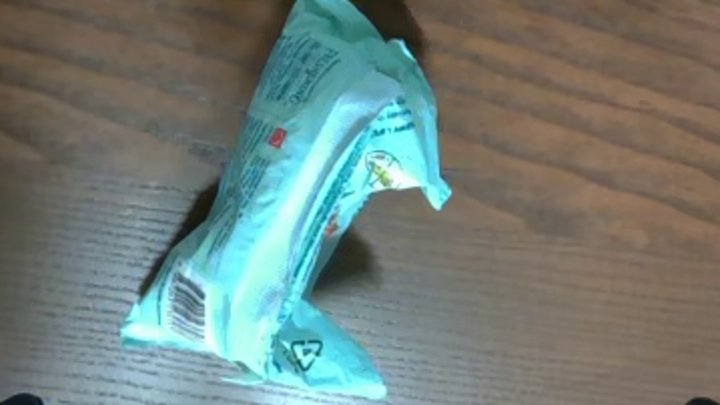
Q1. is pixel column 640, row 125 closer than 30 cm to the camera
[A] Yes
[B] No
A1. A

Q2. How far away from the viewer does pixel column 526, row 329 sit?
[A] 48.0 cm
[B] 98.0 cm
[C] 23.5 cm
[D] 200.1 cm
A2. C

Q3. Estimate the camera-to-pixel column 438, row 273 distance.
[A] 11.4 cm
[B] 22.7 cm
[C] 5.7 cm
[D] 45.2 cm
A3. B

